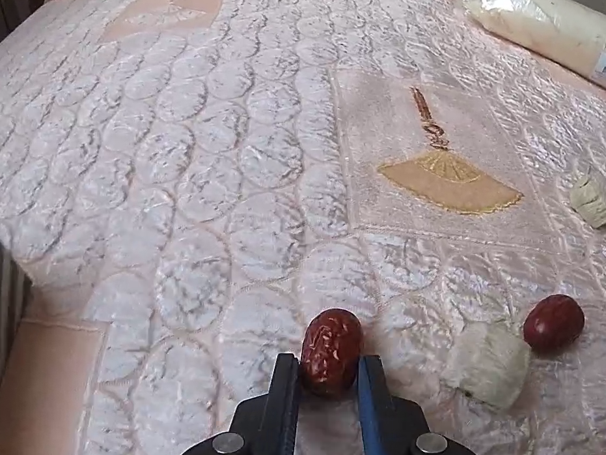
(1) Would it be wrong to deny that the round brown fruit at <552, 325> is to the right of the wrinkled red date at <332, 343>, from the camera's perspective?
Solution: Yes.
(2) When adding a border on one side to centre the round brown fruit at <552, 325>, which side gets the border, left or right?
Solution: Right.
